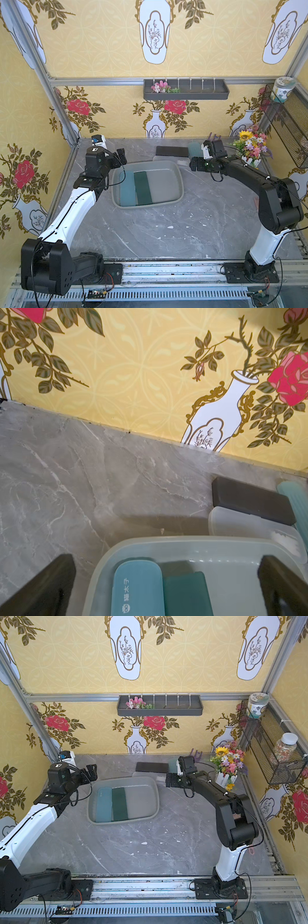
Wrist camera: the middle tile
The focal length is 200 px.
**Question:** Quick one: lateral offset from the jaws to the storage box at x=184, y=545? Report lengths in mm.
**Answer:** Estimate: 36 millimeters to the right.

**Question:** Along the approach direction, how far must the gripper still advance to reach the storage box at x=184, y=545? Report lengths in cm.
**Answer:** Estimated 15.8 centimeters.

